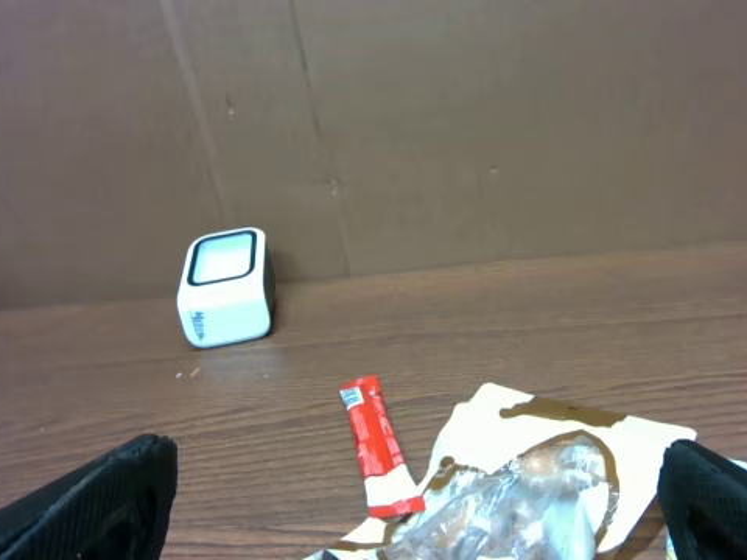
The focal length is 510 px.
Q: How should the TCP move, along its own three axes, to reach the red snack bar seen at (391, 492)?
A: left: 0.7 inches, down: 7.0 inches and forward: 6.1 inches
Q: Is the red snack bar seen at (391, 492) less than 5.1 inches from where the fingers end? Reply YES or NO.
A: NO
